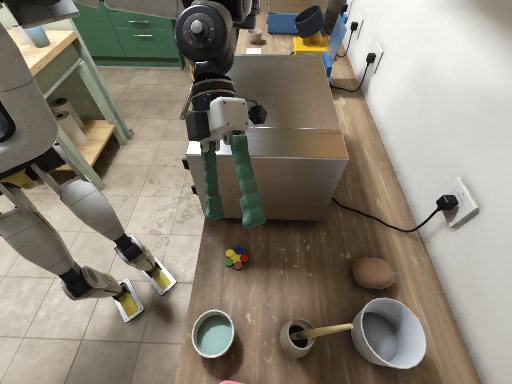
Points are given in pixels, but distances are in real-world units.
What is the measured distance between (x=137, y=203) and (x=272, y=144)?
1553 millimetres

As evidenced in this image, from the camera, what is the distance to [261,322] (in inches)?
21.23

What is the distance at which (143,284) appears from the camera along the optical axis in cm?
142.4

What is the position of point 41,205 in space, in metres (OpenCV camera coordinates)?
(-1.535, 0.097, 1.752)

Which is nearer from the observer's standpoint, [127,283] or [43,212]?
[127,283]

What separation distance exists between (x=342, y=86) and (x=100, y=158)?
6.334 ft

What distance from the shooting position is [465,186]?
1.723 feet

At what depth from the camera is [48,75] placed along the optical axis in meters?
1.362

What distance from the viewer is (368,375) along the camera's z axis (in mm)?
484

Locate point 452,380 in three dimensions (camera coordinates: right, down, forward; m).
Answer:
(0.385, 0.369, 0.479)

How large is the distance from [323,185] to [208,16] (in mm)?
380

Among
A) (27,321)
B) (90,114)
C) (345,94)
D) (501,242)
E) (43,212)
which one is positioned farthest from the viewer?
(90,114)

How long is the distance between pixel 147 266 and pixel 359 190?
3.449ft

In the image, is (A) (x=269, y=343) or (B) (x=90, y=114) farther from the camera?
(B) (x=90, y=114)

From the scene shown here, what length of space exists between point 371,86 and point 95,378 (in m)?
1.815

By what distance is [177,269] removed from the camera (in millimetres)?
1478

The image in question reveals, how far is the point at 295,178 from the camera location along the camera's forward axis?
1.747ft

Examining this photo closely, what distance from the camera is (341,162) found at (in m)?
0.488

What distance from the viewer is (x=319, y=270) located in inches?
23.98

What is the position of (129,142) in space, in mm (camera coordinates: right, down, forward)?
(-1112, -435, 2153)

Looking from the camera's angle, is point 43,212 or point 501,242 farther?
point 43,212

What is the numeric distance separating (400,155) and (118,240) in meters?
1.050

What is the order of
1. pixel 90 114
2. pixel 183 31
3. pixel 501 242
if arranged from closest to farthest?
pixel 183 31 → pixel 501 242 → pixel 90 114
